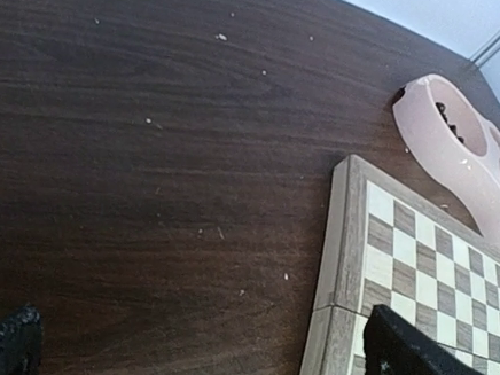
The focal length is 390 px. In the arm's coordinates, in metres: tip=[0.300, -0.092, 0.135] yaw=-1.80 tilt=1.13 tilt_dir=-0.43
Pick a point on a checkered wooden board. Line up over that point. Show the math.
Checkered wooden board: pixel (398, 252)
Spot straight below the gripper: (115, 357)
Gap right in the picture ≈ 0.215 m
Gap up in the picture ≈ 0.080 m
Picture right, in the arm's axes = (cos(yaw), sin(yaw)) = (cos(-1.80), sin(-1.80)) = (-0.227, -0.974)
Picture up, in the arm's axes = (-sin(yaw), cos(yaw)) = (0.974, -0.227)
Move = gap right × picture right + gap up × picture up = 0.215 × (-0.227, -0.974) + 0.080 × (0.974, -0.227) = (0.029, -0.228) m
Goal = tip + move = (0.300, -0.092) + (0.029, -0.228) = (0.329, -0.320) m
Length of the move = √(0.029² + (-0.228)²) = 0.230 m
Lined up before moving (within 0.02 m)? 0.230 ≥ 0.02, so no
